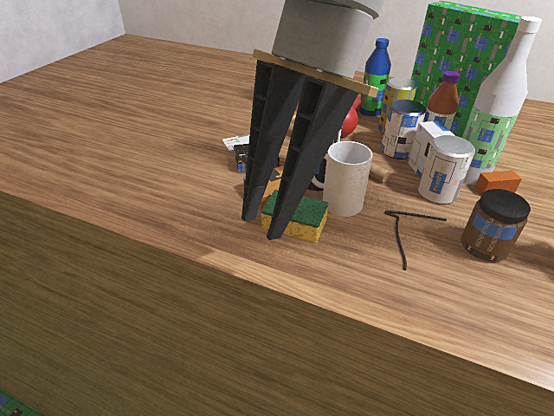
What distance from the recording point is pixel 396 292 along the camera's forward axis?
574 mm

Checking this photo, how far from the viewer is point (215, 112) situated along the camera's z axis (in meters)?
1.02

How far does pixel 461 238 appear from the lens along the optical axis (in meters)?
0.65

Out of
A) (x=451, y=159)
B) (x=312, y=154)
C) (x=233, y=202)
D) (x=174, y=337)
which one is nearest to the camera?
(x=312, y=154)

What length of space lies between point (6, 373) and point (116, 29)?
48.12 inches

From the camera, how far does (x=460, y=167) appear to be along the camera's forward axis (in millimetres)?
677

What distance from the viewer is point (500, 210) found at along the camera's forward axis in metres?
0.57

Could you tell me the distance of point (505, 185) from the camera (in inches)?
29.14

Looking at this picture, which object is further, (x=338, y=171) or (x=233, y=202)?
(x=233, y=202)

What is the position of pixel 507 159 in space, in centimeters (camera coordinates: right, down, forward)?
(51.1, -10.8, 85.7)

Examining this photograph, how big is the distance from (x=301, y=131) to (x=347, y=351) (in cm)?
17.9

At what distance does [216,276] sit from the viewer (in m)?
0.33

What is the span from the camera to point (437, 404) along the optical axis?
0.30 meters

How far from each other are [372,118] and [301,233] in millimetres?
492

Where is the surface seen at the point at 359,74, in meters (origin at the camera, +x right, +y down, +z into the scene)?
(0.262, -0.421, 1.228)

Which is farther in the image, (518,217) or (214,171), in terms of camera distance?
(214,171)

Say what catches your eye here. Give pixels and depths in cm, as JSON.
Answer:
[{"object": "sponge", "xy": [302, 219], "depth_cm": 63.5}, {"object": "bottle", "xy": [376, 78], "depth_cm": 94.6}, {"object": "can", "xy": [402, 127], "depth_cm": 80.1}]

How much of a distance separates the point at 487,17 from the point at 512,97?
0.594 feet
